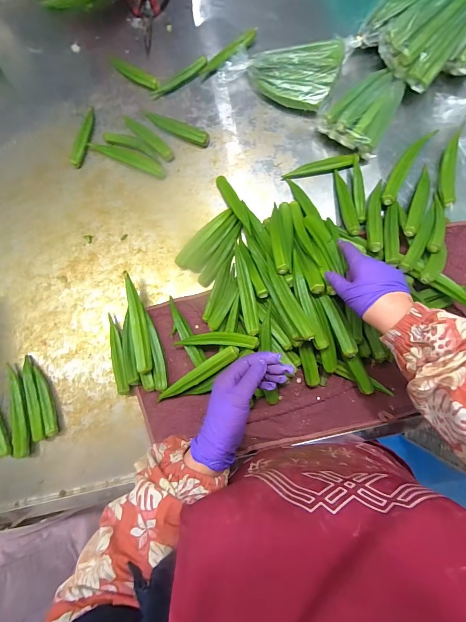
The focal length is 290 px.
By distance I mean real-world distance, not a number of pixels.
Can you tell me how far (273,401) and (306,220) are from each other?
0.960 feet

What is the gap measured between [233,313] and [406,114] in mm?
502

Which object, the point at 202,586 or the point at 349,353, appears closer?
the point at 202,586

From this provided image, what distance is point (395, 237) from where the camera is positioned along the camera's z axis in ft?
1.541

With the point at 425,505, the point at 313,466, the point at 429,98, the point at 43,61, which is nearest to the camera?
the point at 425,505

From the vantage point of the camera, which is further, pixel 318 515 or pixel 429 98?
pixel 429 98

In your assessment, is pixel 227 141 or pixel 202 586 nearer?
pixel 202 586

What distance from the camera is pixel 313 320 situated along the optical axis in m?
0.412

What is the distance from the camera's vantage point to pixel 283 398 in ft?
1.541

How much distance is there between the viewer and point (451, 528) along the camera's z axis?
7.63 inches

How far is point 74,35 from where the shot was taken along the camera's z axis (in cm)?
61.4

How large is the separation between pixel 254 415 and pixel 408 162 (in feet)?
1.652

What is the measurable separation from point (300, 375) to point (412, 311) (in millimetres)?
206

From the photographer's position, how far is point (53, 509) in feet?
1.588

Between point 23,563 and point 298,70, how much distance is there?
89.7 centimetres

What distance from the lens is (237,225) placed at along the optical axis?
1.676 feet

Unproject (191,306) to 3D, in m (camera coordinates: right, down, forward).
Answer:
(-0.073, -0.008, 0.509)

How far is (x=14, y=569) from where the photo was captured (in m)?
0.405

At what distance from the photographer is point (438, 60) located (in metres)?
0.478

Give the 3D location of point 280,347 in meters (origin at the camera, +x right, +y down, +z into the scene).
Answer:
(0.074, 0.058, 0.455)

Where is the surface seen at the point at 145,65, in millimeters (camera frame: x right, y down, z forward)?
(-181, -503, 595)

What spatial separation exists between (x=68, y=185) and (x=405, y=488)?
0.686 meters

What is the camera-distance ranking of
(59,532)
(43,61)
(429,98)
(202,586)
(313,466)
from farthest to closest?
(43,61)
(429,98)
(59,532)
(313,466)
(202,586)
